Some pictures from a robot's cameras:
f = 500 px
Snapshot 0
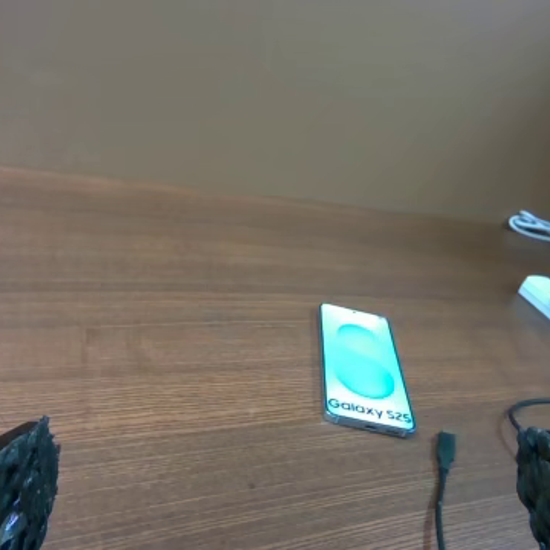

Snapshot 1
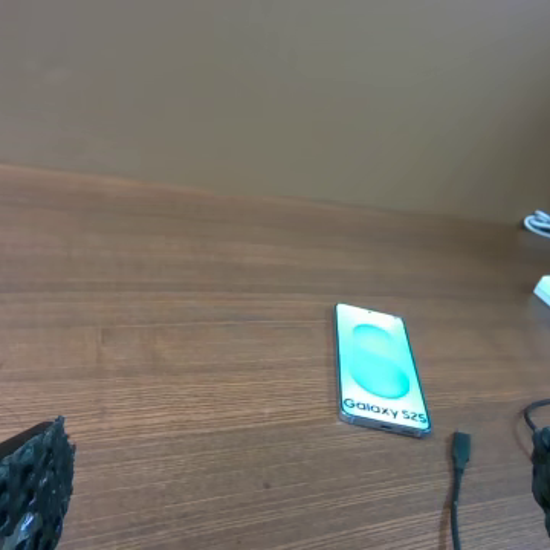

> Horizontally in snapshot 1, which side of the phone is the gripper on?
Left.
